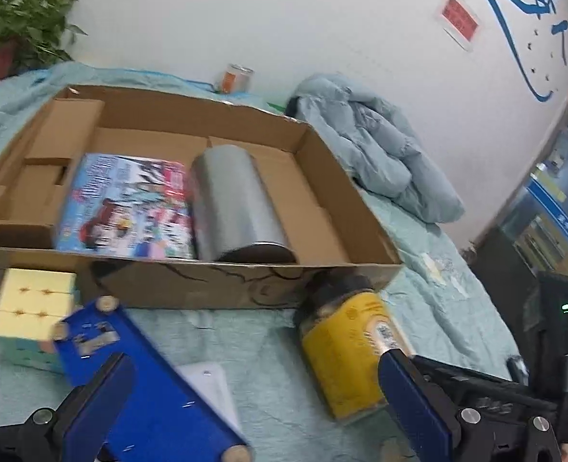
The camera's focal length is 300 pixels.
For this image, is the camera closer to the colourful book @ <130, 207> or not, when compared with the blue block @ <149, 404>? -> no
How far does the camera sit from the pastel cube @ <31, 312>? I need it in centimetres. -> 13 centimetres
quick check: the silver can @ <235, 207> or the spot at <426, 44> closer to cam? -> the silver can @ <235, 207>
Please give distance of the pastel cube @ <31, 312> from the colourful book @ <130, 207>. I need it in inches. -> 6 inches
